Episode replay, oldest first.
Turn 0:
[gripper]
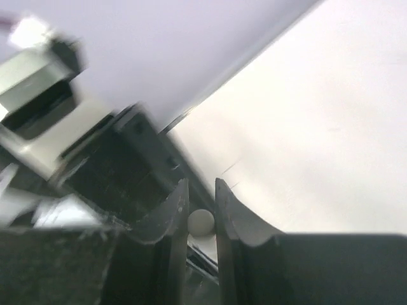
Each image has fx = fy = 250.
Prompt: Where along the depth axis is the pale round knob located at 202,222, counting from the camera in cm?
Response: It's 13.6cm away.

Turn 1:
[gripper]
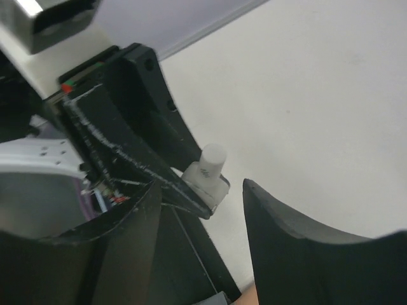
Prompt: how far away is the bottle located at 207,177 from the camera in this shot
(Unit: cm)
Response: Roughly 17.1cm.

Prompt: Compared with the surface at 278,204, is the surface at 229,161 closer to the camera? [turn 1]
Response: No.

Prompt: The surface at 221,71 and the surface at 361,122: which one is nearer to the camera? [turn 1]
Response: The surface at 361,122 sits closer.

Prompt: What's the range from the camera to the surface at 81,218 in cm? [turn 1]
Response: Close to 50.8cm.

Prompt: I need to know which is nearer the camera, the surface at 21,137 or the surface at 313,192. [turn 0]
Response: Looks like the surface at 21,137.

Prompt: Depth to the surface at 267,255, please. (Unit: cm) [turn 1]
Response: The depth is 9.1cm.

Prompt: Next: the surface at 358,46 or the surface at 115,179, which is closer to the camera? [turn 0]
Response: Closer: the surface at 115,179

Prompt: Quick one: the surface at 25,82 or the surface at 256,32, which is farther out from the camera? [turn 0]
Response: I think the surface at 256,32.

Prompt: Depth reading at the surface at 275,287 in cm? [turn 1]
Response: The camera is 8.3cm from the surface at 275,287.

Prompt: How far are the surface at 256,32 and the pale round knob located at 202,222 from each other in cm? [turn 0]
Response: 69.5cm or so.

